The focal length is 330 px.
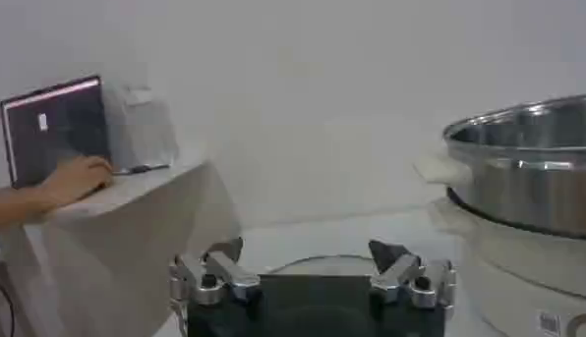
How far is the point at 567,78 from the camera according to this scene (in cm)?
60.4

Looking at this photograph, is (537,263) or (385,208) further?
(385,208)

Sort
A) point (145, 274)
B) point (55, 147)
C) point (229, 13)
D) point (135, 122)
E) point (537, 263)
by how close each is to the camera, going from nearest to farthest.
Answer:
1. point (537, 263)
2. point (229, 13)
3. point (135, 122)
4. point (55, 147)
5. point (145, 274)

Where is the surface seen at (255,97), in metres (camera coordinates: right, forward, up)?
(-0.091, 0.782, 0.171)

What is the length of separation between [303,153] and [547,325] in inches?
22.04

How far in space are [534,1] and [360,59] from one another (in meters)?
0.32

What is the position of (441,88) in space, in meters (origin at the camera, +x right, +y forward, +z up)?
(0.309, 0.669, 0.165)

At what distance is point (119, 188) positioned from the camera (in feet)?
2.16

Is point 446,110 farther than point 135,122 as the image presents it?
No

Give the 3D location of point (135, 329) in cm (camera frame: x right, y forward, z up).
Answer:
(-53.1, 108.6, -54.3)

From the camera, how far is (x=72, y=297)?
44.38 inches

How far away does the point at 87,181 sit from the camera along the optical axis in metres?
0.62

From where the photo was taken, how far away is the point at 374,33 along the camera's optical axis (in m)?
0.68

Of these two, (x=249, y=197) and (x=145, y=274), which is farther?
(x=145, y=274)

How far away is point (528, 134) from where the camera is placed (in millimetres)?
457

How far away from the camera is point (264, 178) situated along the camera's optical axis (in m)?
0.83

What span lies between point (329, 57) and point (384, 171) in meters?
0.29

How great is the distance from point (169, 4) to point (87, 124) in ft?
1.28

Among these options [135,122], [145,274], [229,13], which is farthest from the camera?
[145,274]

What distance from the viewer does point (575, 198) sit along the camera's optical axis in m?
0.24

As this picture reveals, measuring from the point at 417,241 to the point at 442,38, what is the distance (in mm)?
403

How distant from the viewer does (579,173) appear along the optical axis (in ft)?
0.78

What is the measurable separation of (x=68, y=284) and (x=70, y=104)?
2.131 feet
